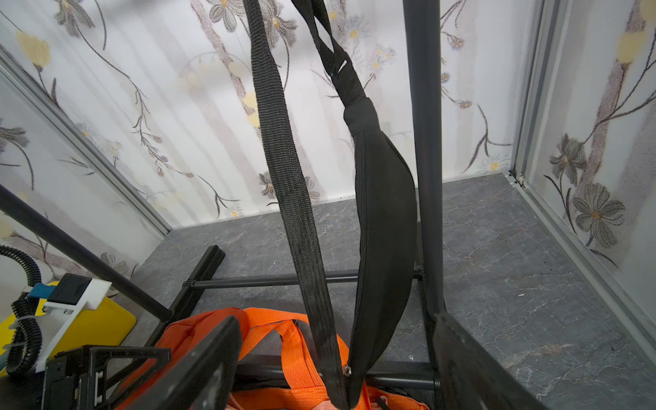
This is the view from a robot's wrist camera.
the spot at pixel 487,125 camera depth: 22.7 inches.
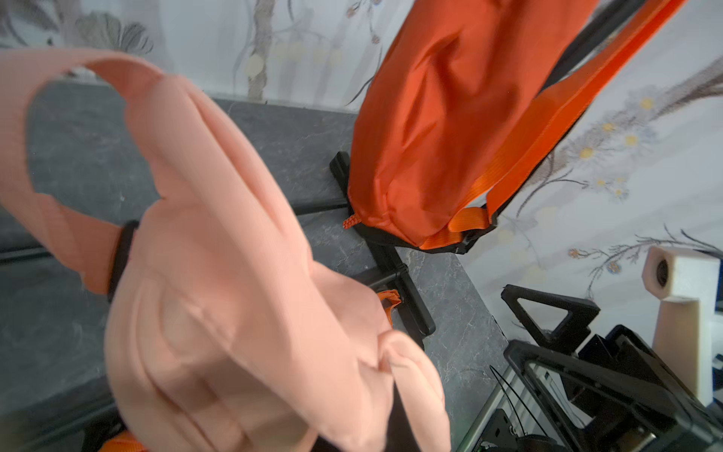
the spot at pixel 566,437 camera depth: 5.9 inches.
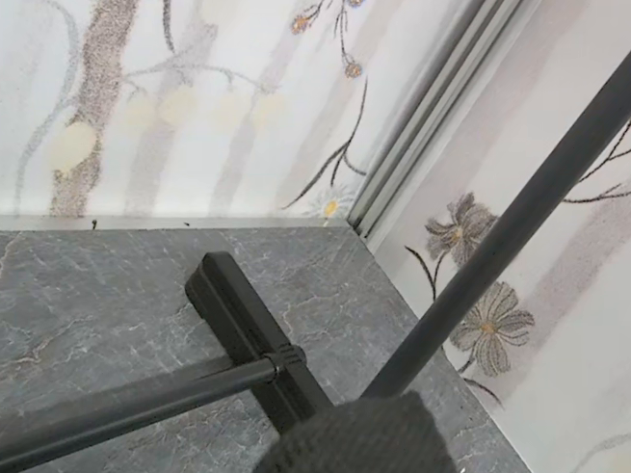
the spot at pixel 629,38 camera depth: 24.0 inches.
